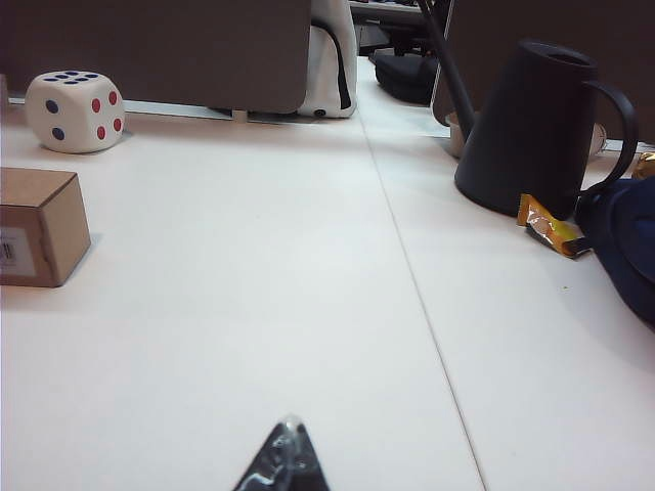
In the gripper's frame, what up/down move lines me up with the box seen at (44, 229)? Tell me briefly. The gripper should go 7.9 cm down.
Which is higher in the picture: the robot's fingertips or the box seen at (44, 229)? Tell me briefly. The box seen at (44, 229) is higher in the picture.
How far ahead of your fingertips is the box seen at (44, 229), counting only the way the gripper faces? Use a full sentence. The gripper's remaining advance to be level with the box seen at (44, 229) is 21.5 cm.
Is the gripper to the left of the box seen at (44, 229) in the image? no
